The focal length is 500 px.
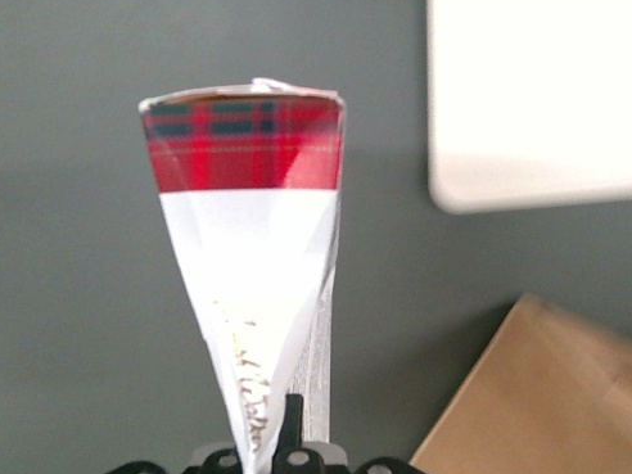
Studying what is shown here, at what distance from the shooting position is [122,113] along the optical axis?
0.490 meters

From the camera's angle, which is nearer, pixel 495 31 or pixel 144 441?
pixel 495 31

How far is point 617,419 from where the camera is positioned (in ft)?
1.210

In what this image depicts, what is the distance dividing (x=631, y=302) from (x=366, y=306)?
29.7 centimetres

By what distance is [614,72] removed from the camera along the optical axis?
1.570 feet

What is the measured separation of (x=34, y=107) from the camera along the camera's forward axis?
48.8 centimetres

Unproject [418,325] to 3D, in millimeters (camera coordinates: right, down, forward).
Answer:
(117, 102, 569)

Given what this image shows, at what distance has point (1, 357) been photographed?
58.2 centimetres

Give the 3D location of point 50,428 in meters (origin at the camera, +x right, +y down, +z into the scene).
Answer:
(-0.338, 0.244, 0.616)

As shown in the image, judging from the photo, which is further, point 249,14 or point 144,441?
point 144,441

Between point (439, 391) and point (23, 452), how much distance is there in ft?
1.775

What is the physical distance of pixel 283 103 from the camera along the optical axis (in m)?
0.126

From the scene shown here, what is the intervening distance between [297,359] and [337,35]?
1.330 ft

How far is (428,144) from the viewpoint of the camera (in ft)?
1.647

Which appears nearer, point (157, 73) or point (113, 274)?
point (157, 73)

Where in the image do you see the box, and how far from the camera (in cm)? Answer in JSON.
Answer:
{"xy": [251, 251], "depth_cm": 12.6}

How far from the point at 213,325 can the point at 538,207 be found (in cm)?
47.9

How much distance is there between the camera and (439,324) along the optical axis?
56.8cm
